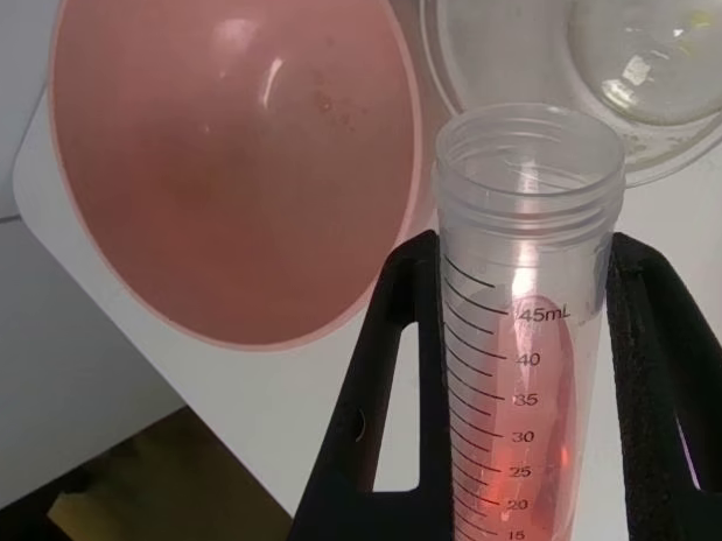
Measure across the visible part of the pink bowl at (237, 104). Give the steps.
Real size ~ 13.4 cm
Opposite edges: (63, 171), (409, 56)
Size in the image = sqrt((409 - 63)**2 + (171 - 56)**2) = 365 px
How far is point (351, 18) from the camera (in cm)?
28.2
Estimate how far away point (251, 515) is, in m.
1.624
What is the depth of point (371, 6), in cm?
27.4
